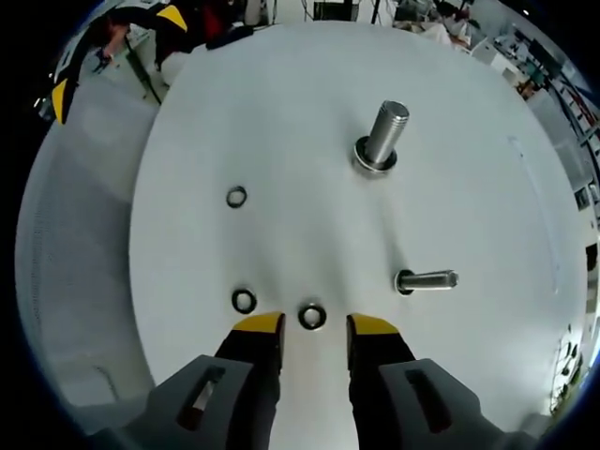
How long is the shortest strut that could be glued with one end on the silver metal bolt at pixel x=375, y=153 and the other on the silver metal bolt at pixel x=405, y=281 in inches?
2.8

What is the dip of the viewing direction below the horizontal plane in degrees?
73

